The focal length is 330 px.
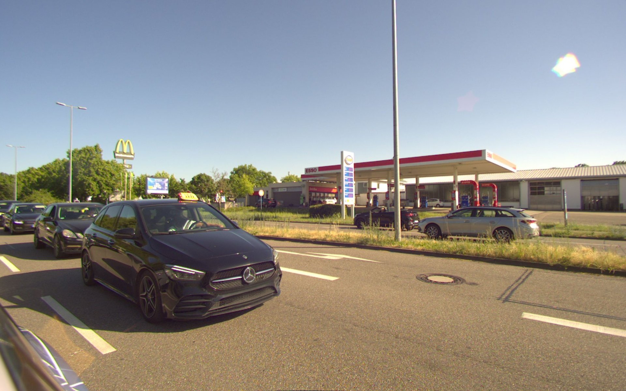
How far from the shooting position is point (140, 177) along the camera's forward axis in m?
78.2

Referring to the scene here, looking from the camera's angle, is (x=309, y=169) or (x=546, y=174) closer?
(x=309, y=169)

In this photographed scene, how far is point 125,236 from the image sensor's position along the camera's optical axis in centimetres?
433

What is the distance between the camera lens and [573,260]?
6.77m

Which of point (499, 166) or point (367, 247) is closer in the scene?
point (367, 247)

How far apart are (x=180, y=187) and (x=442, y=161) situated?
5356 cm

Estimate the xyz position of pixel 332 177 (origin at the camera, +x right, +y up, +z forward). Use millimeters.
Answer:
(3648, 2474, 49927)

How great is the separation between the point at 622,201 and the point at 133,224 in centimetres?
5607

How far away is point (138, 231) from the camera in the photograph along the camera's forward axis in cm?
435

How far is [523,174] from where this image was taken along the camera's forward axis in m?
52.9

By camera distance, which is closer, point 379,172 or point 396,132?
point 396,132

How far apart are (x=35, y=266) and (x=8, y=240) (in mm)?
8172

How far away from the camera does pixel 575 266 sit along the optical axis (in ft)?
21.5

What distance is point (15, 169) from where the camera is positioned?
50835 millimetres

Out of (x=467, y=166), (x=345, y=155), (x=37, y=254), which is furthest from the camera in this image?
(x=467, y=166)

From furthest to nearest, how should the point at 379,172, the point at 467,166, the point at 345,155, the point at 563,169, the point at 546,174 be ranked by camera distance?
the point at 563,169
the point at 546,174
the point at 379,172
the point at 467,166
the point at 345,155

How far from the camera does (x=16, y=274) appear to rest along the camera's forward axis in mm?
6855

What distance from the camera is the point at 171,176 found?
72176 millimetres

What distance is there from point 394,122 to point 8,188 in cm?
6518

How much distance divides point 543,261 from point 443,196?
5212 centimetres

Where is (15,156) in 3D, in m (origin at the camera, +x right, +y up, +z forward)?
(-45.92, 5.79, 51.09)

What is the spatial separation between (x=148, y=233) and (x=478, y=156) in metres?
32.8

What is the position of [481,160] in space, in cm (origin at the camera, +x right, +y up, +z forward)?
(1647, 315, 3098)
